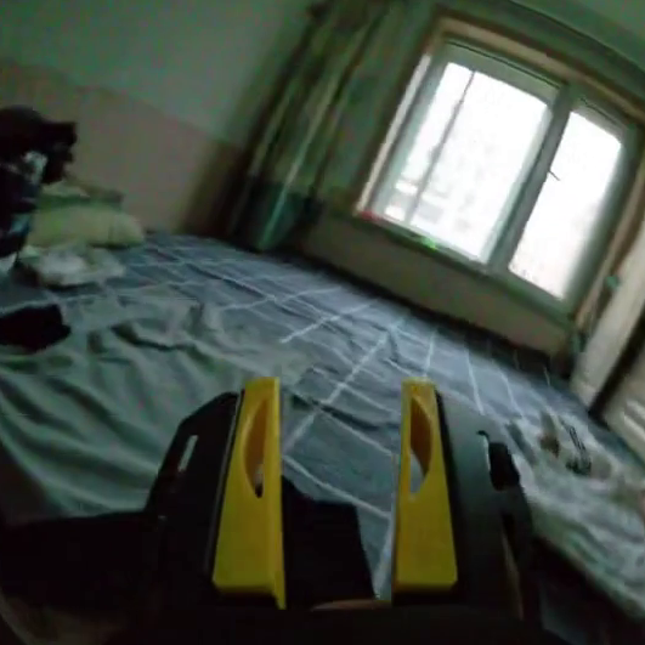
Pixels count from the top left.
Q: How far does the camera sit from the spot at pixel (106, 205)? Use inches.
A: ~55.1 in.
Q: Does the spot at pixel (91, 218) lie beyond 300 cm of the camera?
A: No.
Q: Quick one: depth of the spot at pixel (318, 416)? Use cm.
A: ~79.5 cm.
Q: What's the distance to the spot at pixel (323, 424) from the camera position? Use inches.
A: ~30.3 in.
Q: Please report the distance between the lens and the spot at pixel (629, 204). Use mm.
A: ~2200 mm.
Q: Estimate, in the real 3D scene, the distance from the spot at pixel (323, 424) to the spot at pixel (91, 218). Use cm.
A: ~132.8 cm.
